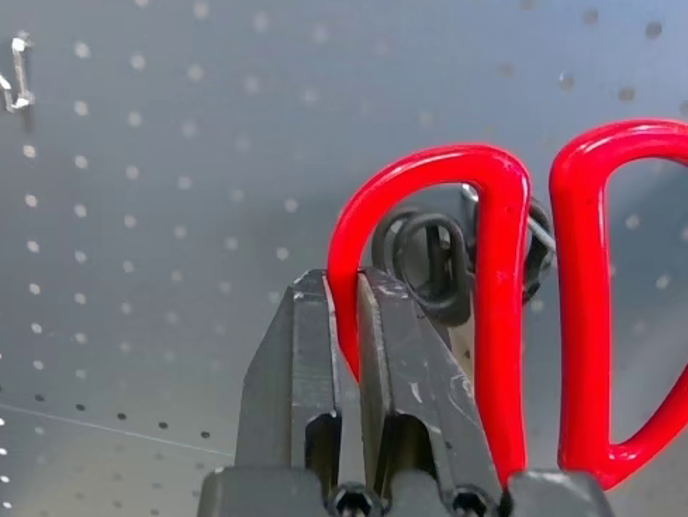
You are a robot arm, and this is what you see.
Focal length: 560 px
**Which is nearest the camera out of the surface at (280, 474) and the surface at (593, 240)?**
The surface at (280, 474).

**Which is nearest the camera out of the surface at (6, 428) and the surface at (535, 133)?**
The surface at (535, 133).

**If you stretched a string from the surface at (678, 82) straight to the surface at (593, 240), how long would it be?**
15.5 cm.

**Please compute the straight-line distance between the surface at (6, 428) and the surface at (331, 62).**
27.5 cm.

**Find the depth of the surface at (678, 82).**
22.5 cm.

